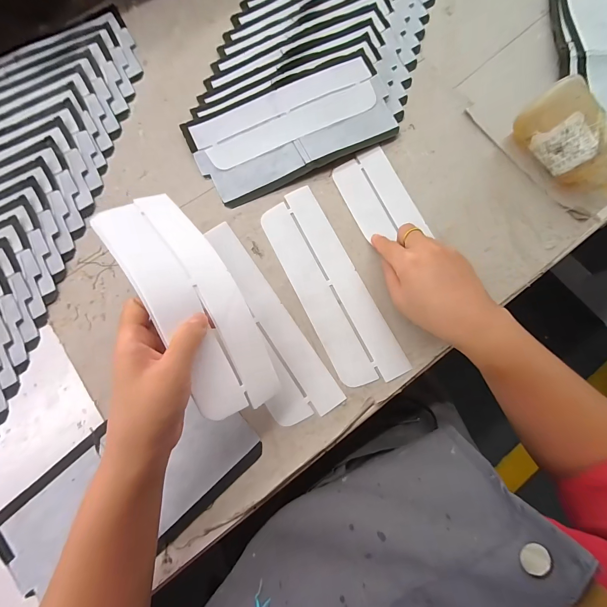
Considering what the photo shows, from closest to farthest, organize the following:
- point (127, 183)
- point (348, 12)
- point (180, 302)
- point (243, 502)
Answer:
point (180, 302) → point (243, 502) → point (127, 183) → point (348, 12)

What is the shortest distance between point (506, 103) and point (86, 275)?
53.0 cm

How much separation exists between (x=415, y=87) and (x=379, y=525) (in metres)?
0.465

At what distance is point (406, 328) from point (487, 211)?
16.8 centimetres

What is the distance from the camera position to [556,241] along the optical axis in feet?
1.086

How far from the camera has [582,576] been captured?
0.135 m

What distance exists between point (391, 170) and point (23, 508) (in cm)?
51.0

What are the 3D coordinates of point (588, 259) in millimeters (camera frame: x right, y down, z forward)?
(1010, -155, 1080)

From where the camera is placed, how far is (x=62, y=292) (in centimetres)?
33.2

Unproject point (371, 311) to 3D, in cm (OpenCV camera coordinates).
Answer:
(7.1, 0.9, 31.8)

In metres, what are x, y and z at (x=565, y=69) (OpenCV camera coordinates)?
(0.326, -0.291, 0.378)

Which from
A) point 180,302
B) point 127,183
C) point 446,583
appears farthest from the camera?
point 127,183

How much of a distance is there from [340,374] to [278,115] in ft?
1.020

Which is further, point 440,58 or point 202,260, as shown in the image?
point 440,58

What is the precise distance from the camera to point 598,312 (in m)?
1.059

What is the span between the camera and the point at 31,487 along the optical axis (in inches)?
11.27

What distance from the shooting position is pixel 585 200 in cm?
34.2

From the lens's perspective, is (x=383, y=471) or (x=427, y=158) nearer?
(x=383, y=471)

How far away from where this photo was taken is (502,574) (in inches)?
6.07

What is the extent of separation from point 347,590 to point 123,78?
55.3cm

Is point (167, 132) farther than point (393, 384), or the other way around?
point (167, 132)

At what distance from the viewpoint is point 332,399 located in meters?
0.297

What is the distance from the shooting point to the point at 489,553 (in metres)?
0.164
